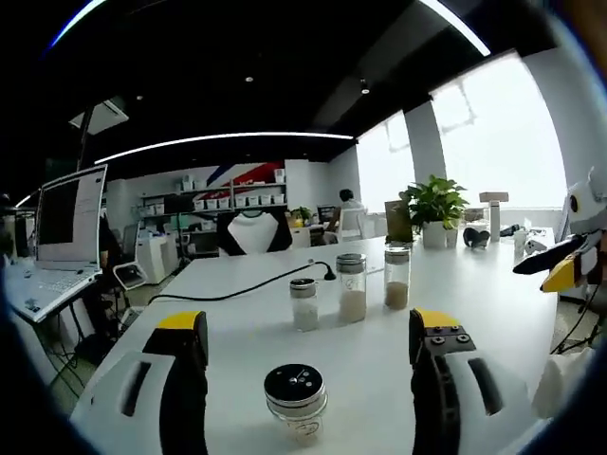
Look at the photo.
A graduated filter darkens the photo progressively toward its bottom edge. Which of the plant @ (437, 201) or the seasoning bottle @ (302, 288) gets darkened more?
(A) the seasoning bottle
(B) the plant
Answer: A
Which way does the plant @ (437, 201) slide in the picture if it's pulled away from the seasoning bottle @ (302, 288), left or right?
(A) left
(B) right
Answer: B
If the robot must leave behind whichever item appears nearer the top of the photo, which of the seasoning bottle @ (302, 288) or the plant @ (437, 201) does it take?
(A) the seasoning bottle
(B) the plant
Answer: A
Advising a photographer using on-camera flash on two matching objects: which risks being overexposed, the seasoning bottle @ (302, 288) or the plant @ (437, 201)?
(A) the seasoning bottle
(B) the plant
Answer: A
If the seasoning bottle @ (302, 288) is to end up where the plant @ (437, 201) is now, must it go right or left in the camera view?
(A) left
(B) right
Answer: B
